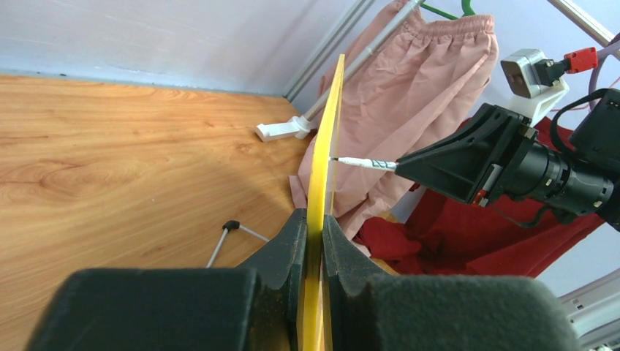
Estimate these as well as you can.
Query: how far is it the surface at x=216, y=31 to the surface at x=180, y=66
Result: 8.9 centimetres
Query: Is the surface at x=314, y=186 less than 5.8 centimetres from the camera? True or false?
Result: False
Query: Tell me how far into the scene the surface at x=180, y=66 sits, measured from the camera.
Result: 56.4 centimetres
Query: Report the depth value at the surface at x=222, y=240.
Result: 39.3 centimetres
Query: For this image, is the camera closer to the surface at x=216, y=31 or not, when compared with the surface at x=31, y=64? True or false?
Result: False
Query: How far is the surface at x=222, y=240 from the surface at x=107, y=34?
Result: 32.2 centimetres
